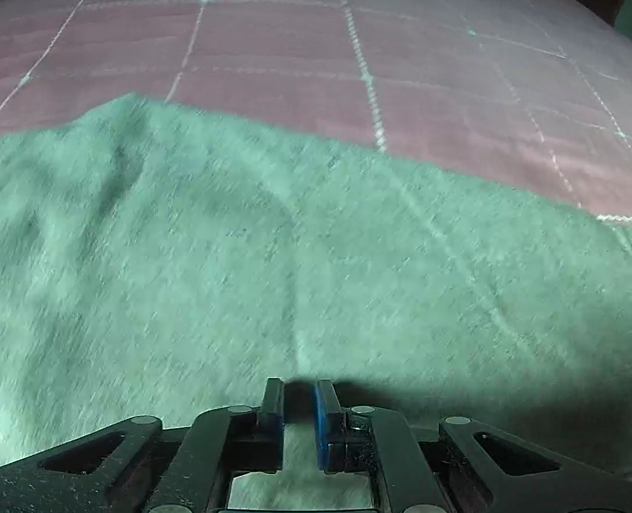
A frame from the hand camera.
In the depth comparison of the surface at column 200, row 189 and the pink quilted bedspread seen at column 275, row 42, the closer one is the surface at column 200, row 189.
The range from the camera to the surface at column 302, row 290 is 18.9 centimetres.
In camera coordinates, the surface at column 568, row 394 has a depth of 17.0 centimetres.
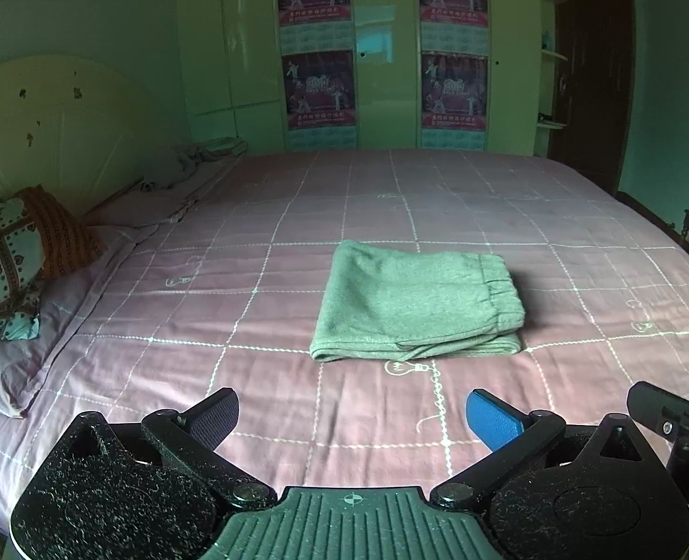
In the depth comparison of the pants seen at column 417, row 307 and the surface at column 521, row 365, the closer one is the surface at column 521, row 365.
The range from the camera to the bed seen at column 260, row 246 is 75.5 centimetres.
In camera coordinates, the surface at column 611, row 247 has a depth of 67.2 centimetres.
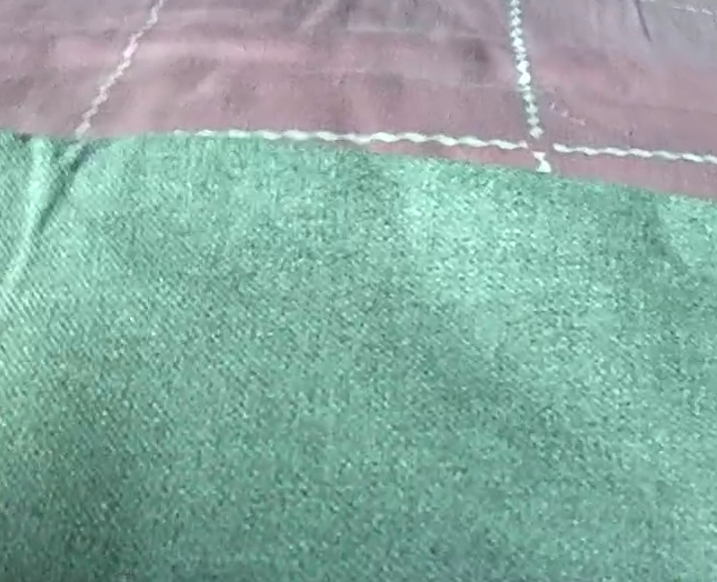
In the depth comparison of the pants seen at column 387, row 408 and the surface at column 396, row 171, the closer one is the pants seen at column 387, row 408.
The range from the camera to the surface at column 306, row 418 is 17.1 centimetres.
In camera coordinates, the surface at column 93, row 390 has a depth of 17.5 centimetres.
